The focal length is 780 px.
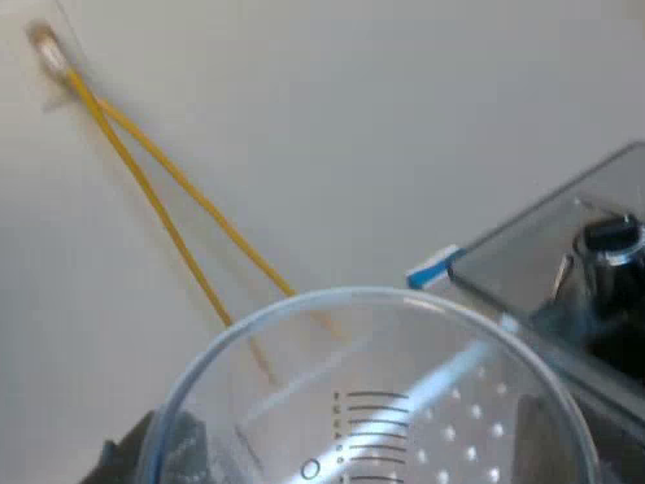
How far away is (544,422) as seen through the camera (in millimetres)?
104

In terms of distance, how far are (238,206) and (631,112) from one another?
2.424 ft

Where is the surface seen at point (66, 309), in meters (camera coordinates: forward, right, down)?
(1.089, -0.350, 0.093)

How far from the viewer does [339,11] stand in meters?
1.12

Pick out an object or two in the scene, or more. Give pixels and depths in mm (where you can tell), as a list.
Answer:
- clear measuring glass (370,437)
- black knob (610,249): 349 mm

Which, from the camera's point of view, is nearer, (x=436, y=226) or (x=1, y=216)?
(x=1, y=216)

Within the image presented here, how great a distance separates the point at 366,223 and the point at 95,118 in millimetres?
444

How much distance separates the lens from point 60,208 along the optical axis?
104.1 centimetres

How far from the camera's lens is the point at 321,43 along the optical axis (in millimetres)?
1122

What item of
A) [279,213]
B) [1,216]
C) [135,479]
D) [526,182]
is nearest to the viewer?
[135,479]

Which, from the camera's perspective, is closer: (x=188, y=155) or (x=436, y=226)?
(x=188, y=155)

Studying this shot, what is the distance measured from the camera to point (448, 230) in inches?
51.75

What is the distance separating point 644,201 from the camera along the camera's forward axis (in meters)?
0.39

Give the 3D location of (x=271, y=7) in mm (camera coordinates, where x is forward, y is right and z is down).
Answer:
(1079, -67, -313)

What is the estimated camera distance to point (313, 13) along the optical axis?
1.10 meters

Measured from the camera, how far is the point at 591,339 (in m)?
0.35

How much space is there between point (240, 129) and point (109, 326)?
33.5 cm
